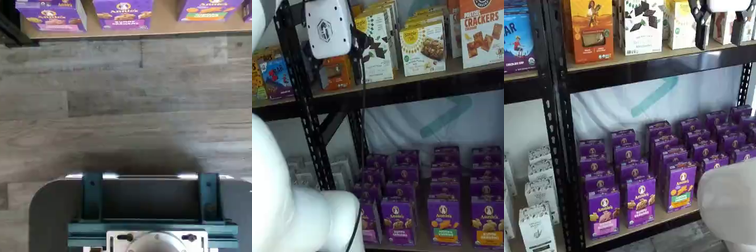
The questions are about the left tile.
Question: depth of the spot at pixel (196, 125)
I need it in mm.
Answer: 981 millimetres

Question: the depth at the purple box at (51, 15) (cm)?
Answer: 77.7 centimetres

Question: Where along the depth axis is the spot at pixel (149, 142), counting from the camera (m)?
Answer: 0.983 metres

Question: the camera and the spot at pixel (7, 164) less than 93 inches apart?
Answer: yes

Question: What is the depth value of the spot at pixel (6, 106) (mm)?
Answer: 1003 millimetres

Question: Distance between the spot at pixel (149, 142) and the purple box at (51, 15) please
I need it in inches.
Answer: 18.0 inches

